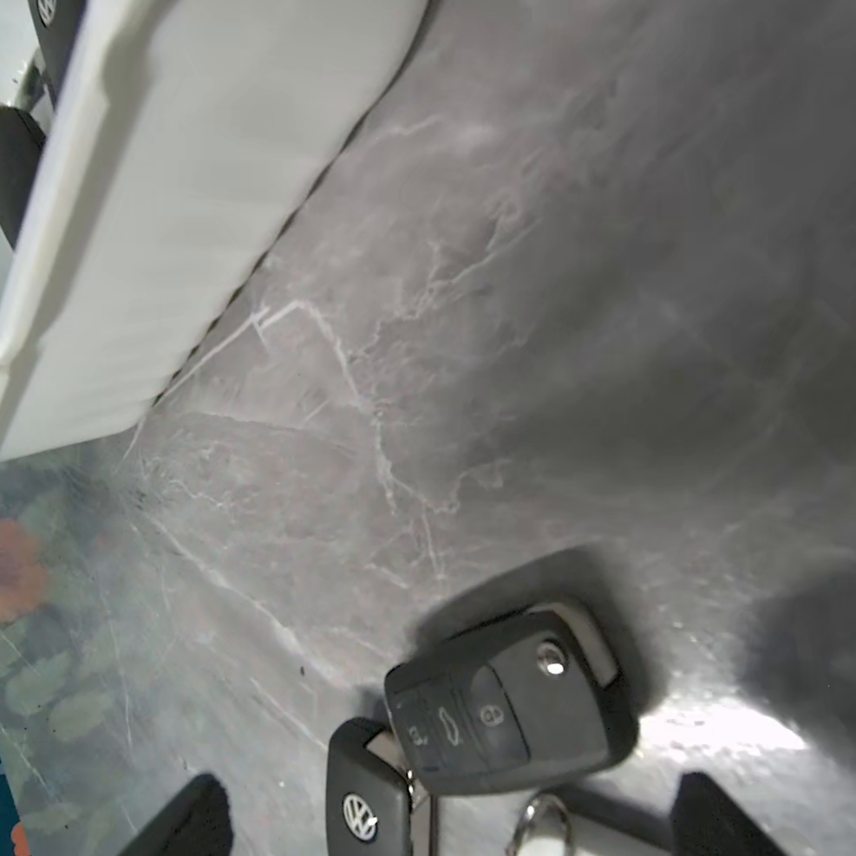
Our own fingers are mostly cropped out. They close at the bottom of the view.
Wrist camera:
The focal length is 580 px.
Right or left: which way to slide the gripper toward the logo at pixel (359, 815)?
A) left B) right
Answer: A
What is the depth gap between the gripper fingertips and the logo at pixel (359, 815), along the approach direction only?
A) 2.1 cm B) 4.2 cm C) 16.9 cm D) 8.4 cm
Answer: B
Vertically, in the gripper's view, how far is the logo at pixel (359, 815) from the jaws' center line?
A) up: 6.3 cm B) down: 6.3 cm
Answer: B
